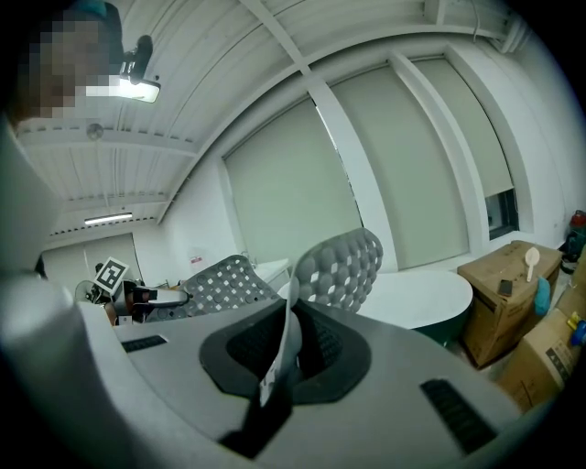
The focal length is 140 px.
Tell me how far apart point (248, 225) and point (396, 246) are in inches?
69.13

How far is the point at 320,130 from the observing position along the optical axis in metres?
1.246

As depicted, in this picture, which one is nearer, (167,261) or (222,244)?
(222,244)

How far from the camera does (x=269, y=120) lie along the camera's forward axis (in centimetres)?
147.2

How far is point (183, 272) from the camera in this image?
2984mm

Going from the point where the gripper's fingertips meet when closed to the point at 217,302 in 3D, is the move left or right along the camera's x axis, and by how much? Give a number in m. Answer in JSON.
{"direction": "left", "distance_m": 0.146}

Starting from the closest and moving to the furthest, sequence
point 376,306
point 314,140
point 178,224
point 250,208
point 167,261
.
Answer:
point 376,306, point 314,140, point 250,208, point 178,224, point 167,261

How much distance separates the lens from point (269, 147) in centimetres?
154.3

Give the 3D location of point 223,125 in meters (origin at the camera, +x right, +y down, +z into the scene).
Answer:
(-0.930, -1.433, 1.465)

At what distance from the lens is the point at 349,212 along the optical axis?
1252 millimetres

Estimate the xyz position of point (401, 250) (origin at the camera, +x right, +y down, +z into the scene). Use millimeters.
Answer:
(984, 161, 1068)

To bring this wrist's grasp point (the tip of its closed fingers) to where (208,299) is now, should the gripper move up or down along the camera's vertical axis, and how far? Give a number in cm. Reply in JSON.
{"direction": "down", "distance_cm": 7.9}

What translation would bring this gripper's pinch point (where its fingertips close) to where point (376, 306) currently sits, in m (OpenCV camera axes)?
(0.551, 0.427, 0.654)

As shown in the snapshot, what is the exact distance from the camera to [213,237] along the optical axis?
204.0cm

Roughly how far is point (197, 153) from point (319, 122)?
1.872 meters

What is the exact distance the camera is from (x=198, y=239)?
230.9 centimetres

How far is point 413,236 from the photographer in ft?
3.302

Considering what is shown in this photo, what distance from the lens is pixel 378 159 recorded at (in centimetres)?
104.9

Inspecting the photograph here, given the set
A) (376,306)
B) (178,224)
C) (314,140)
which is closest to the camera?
(376,306)

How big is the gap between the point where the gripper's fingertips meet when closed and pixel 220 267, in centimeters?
24.1

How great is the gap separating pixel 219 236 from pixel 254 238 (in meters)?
0.613

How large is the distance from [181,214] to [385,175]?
3651mm

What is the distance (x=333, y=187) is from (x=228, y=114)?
5.335 feet

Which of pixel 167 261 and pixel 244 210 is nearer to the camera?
pixel 244 210

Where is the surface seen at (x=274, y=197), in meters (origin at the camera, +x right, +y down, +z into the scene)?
(-0.228, -0.423, 1.608)

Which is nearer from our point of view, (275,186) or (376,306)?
(376,306)

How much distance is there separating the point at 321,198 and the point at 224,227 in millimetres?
1406
